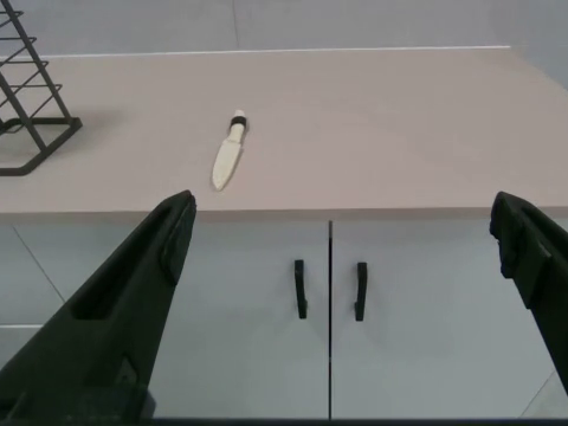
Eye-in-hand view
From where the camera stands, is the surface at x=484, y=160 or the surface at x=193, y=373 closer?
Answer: the surface at x=484, y=160
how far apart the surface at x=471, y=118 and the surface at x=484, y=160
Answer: 4.5 inches
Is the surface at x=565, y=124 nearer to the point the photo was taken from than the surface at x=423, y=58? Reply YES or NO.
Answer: YES
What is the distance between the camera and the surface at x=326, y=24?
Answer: 33.2 inches
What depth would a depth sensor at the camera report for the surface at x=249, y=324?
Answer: 23.4 inches
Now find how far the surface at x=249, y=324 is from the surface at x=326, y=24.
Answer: 26.0 inches
